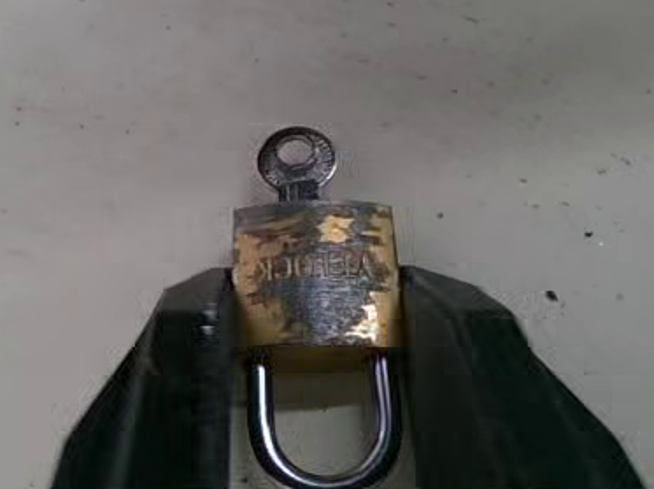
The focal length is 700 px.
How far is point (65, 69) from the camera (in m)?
0.121
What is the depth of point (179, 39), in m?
0.122
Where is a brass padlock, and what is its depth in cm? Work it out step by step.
Location: (314, 274)
Opposite edges: (240, 319), (399, 307)
Size in pixels = √((399 − 240)² + (319 − 307)²) = 159 px
Real size ≈ 2.1 cm
Depth = focal length × real size ÷ size in pixels = 700 × 2.1 ÷ 159 = 9.2 cm
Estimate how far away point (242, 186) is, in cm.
10.8
